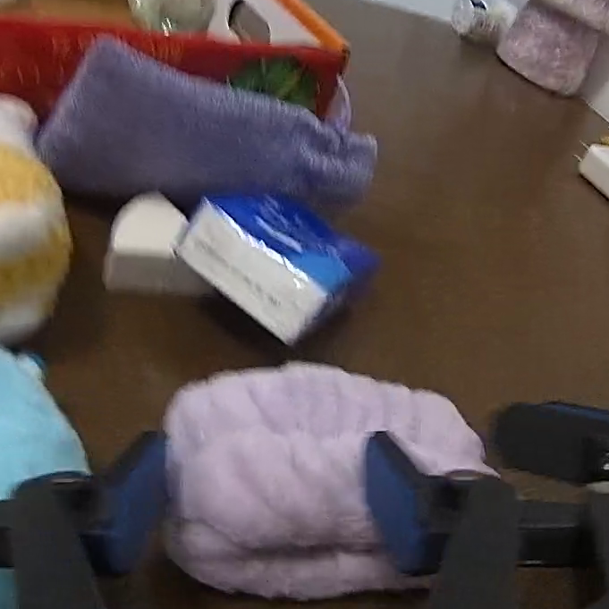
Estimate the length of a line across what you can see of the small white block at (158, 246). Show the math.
Real size ≈ 3.8 cm
Edges: (155, 294), (162, 196)
Size in pixels = √((162 − 155)² + (294 − 196)²) = 98 px
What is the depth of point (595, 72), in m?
0.724
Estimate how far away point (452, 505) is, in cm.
10.2
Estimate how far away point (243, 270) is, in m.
0.212
